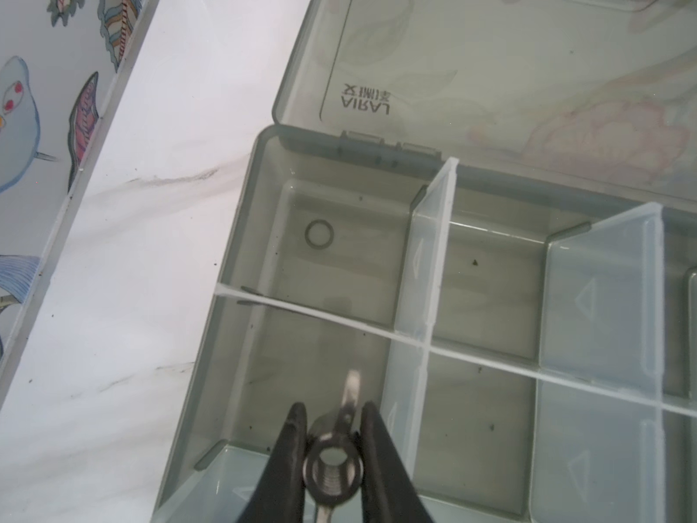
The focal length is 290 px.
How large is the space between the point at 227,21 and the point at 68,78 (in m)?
0.120

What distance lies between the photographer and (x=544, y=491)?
0.443 ft

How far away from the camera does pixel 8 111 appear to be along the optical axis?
163 millimetres

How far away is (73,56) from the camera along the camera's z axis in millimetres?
191

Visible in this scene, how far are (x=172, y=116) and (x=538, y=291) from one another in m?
0.225

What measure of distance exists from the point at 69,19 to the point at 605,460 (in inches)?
14.16

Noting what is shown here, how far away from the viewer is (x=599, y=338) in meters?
0.121

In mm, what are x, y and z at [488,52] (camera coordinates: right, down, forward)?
(84, -118, 179)

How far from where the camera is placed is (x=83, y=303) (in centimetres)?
14.9

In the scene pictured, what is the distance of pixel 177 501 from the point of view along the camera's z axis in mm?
95

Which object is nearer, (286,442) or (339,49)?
(286,442)

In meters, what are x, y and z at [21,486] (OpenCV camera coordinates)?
(-0.156, 0.100, 0.135)

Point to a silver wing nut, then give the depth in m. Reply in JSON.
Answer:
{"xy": [332, 471], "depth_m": 0.068}

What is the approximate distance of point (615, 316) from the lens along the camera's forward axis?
0.116 m

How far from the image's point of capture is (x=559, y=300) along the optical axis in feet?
0.480

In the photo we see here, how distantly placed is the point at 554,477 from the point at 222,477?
0.146 m

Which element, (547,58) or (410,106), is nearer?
(410,106)

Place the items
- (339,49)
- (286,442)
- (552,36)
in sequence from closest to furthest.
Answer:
1. (286,442)
2. (339,49)
3. (552,36)
